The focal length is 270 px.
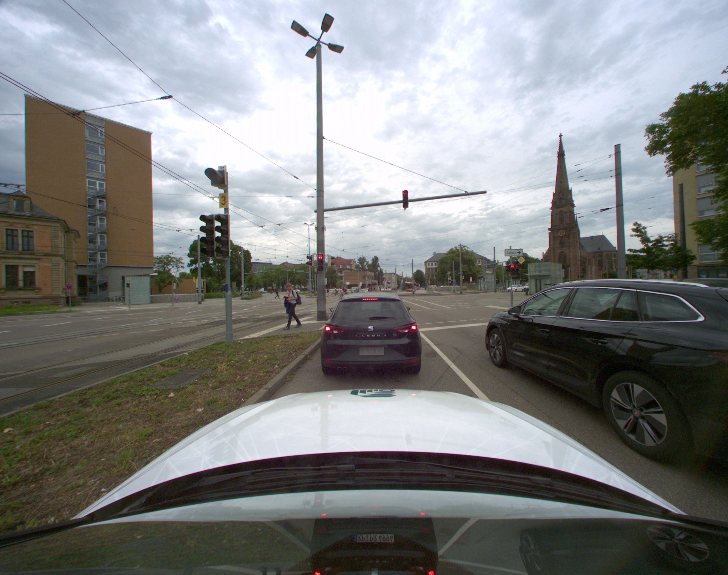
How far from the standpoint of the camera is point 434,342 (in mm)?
7602

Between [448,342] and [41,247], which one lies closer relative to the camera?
[448,342]

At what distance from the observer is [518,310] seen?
4.70m

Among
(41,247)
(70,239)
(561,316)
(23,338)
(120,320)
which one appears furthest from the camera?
(70,239)

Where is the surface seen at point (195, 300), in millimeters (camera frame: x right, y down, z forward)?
(-31025, 2573, 48732)

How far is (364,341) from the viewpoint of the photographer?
4.29 metres

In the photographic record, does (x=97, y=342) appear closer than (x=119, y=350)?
No

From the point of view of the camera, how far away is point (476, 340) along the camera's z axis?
7.76m

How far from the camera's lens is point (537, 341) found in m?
3.88

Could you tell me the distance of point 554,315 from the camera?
3.71 meters

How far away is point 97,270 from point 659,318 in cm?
7707

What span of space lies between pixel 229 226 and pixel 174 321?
12295 mm

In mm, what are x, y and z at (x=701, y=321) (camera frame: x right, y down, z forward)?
(2698, 285, 2210)

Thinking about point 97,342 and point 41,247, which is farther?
point 41,247

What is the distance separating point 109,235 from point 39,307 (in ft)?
111

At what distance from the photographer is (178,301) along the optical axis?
47.3 m

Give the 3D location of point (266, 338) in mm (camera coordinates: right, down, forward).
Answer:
(-3124, 1567, 8291)

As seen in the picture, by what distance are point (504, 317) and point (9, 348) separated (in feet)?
47.0

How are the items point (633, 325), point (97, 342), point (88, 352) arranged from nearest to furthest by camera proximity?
1. point (633, 325)
2. point (88, 352)
3. point (97, 342)

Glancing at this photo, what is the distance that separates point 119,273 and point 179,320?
60126 millimetres

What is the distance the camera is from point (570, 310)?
3.71 m

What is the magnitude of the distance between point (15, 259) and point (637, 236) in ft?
203

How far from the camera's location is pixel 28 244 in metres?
32.2
